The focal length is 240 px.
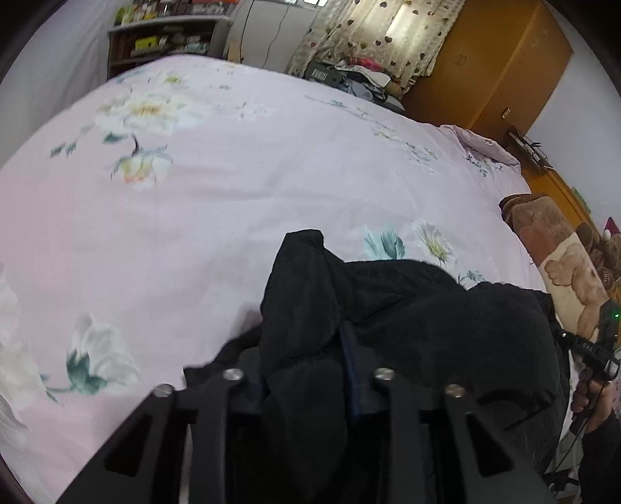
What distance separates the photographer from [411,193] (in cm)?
40.8

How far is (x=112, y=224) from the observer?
15.9 cm

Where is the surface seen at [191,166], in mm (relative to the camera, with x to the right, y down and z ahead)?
(-131, -114, 236)

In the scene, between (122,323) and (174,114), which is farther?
(174,114)

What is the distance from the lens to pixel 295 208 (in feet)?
0.867

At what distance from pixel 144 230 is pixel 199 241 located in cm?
5.3

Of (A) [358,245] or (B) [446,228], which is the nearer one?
(A) [358,245]

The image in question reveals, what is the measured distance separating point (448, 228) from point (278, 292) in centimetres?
40.1

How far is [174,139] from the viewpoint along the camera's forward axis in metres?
0.249

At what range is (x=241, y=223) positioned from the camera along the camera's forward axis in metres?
0.222

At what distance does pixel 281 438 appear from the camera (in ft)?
0.257

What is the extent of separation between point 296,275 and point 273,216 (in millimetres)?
132

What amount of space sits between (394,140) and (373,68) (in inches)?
41.37

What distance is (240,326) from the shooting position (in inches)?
6.70

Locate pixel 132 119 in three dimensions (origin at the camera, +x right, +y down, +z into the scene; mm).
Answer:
(-254, -215, 232)

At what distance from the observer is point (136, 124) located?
231mm

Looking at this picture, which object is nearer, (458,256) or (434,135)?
(458,256)

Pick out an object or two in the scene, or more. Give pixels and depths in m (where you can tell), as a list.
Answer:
- black padded jacket (427, 318)
- brown bear-print blanket (563, 252)
- cluttered shelf (163, 43)
- pink flowered bed cover (233, 194): 0.239 m
- wooden wardrobe (497, 66)
